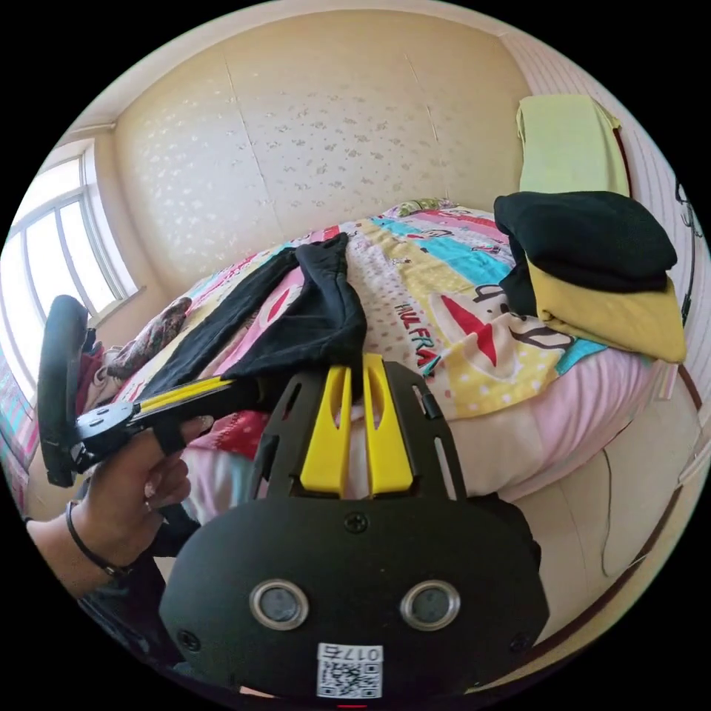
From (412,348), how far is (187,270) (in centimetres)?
221.1

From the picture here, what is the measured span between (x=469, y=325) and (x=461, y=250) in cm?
36.2

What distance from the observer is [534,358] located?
152 mm

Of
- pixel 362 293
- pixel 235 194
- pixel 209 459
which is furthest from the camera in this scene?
pixel 235 194

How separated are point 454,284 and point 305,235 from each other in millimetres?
1532

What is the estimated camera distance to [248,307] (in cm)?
47.1

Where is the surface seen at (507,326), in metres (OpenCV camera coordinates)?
(0.167, -0.039, 0.187)

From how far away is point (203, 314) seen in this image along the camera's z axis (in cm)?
59.2

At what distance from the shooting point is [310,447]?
0.069 meters

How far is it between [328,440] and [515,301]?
11.20 inches

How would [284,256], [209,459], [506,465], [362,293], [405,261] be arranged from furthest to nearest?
[284,256] > [405,261] > [362,293] > [209,459] > [506,465]

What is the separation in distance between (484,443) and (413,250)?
0.542 meters

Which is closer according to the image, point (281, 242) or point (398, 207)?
point (398, 207)

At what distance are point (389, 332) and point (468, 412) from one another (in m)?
0.126

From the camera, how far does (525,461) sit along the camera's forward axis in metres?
0.122

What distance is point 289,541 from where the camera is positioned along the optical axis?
39mm

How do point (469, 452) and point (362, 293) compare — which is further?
point (362, 293)

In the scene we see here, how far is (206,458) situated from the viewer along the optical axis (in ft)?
0.548

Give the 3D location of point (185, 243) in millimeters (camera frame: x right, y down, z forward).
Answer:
(-1495, -1060, 1298)

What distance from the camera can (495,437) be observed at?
0.131 meters

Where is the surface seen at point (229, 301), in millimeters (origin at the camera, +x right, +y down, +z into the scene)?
(-371, -183, 540)

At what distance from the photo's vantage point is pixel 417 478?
6.0 centimetres

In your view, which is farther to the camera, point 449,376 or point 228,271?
point 228,271
